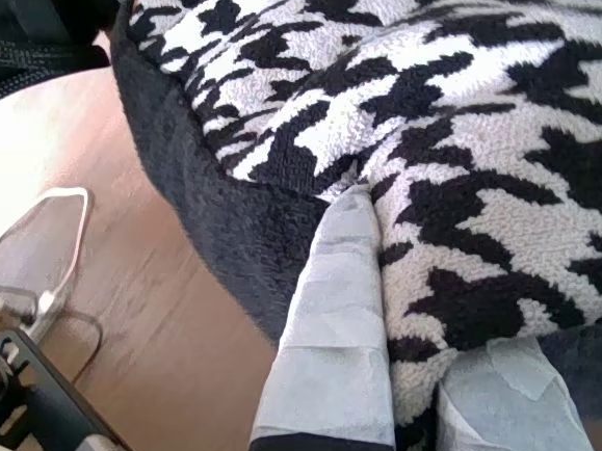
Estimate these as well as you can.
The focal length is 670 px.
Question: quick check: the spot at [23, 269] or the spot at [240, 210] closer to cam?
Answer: The spot at [240, 210].

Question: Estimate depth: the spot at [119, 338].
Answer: 1.40 meters.

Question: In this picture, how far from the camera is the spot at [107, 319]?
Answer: 1.46 meters.

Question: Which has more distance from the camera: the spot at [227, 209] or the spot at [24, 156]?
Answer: The spot at [24, 156].

